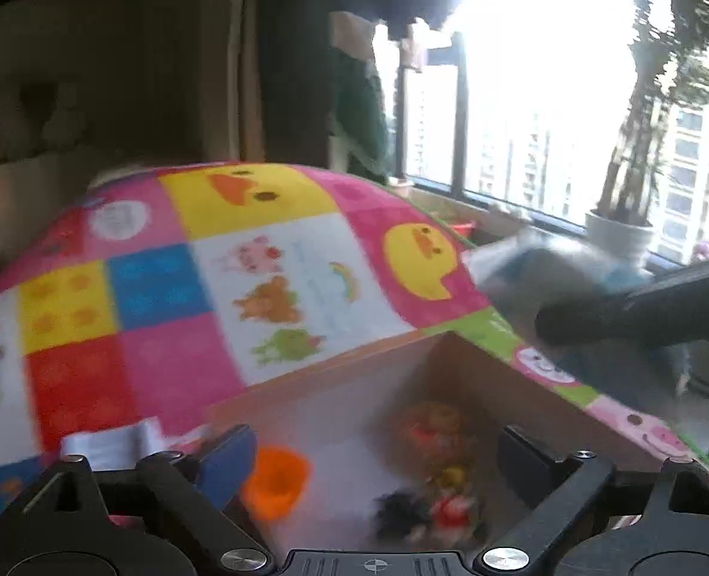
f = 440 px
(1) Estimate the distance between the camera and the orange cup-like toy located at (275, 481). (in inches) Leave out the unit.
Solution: 10.2
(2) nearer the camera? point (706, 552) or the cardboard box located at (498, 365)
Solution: point (706, 552)
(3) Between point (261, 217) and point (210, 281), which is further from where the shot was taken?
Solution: point (261, 217)
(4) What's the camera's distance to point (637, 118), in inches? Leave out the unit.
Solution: 54.9
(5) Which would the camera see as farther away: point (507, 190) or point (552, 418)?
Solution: point (507, 190)
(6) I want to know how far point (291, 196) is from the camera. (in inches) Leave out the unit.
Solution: 22.3
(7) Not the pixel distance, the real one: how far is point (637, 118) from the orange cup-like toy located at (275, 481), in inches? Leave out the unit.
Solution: 70.9
